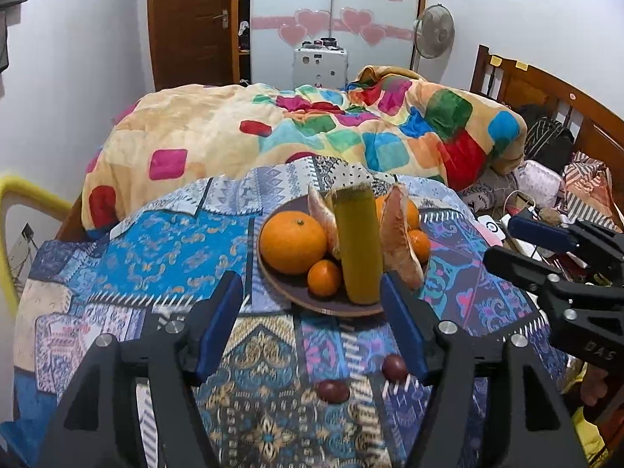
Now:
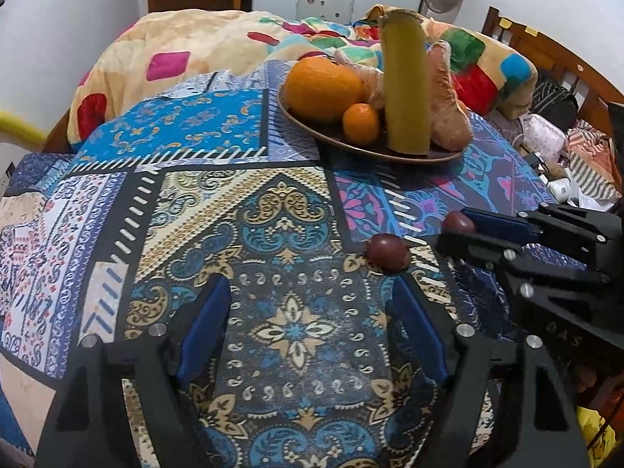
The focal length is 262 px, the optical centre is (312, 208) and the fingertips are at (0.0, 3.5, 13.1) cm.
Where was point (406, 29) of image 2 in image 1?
[356, 205]
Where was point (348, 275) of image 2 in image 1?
[303, 405]
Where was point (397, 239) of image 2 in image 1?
[340, 382]
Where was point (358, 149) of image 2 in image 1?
[319, 304]
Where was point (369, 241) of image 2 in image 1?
[319, 385]
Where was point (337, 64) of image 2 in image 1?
[302, 223]
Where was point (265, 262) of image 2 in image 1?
[249, 395]
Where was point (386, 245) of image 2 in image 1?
[330, 389]
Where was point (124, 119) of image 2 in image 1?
[134, 247]
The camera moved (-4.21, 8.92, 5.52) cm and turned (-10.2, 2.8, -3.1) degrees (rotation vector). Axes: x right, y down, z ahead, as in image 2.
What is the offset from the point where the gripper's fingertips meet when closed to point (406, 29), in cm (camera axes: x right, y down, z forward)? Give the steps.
Same point in image 1: (356, 205)
Lens distortion: too large to triangulate
Depth ≈ 14.3 cm
Right of the camera ≈ 6.6 cm
Down from the camera ≈ -12.5 cm
Offset = (right, down, depth) - fingertips = (6.6, -12.5, 14.3) - (0.0, 3.5, 13.1) = (6.6, -16.0, 1.2) cm
Would closing now pinch that exact spot? no
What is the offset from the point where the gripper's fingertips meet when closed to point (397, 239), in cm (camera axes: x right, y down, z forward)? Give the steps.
Same point in image 1: (340, 382)
Lens distortion: too large to triangulate
Depth ≈ 13.8 cm
Right of the camera ≈ 4.7 cm
Down from the camera ≈ 1.7 cm
Offset = (right, down, depth) - fingertips = (4.7, 1.7, 13.8) - (0.0, 3.5, 13.1) = (4.7, -1.8, 0.7) cm
Would closing now pinch that exact spot? maybe
